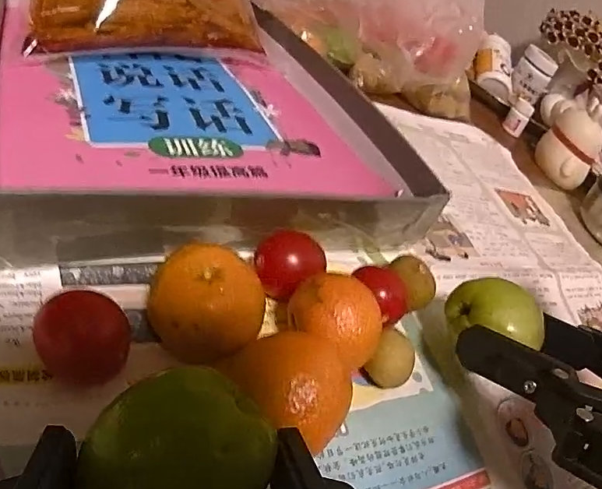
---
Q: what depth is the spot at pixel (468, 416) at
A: That's 0.205 m.
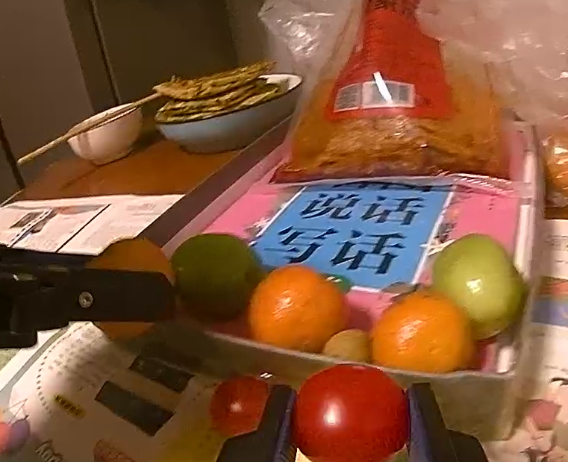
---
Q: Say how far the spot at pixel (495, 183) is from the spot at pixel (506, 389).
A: roughly 0.195 m
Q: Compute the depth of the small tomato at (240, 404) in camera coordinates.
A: Close to 0.169 m.
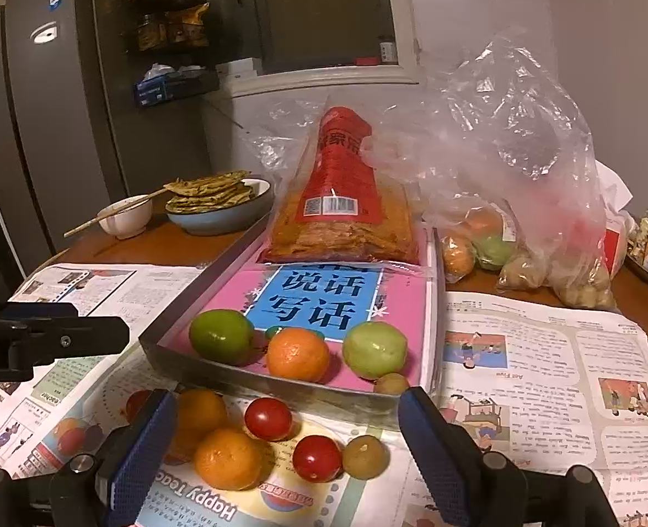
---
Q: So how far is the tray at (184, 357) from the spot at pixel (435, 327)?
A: It's about 0.194 m.
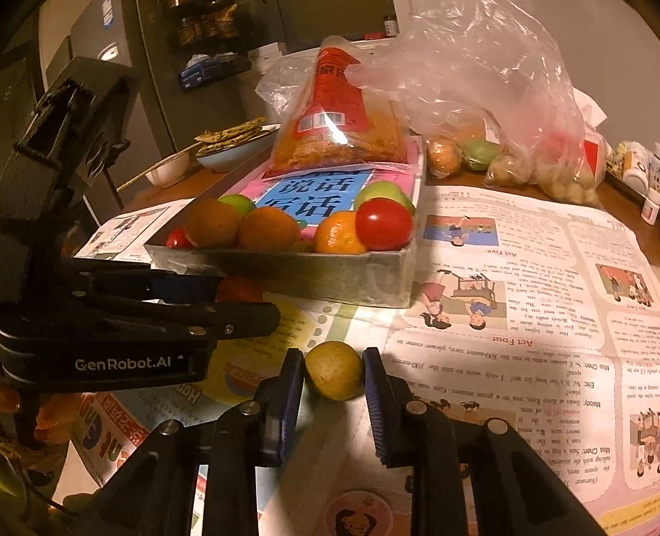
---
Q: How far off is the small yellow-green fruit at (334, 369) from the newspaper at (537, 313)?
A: Somewhere around 0.127 m.
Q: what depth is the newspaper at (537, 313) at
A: 0.127 m or so.
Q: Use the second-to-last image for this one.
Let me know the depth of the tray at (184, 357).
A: Close to 0.220 m.
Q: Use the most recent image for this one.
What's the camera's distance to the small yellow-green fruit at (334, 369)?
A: The small yellow-green fruit at (334, 369) sits about 0.102 m away.
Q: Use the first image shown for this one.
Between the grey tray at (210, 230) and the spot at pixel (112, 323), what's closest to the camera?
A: Pretty sure it's the spot at pixel (112, 323).
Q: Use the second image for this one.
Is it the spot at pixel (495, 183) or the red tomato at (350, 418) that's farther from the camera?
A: That's the spot at pixel (495, 183).
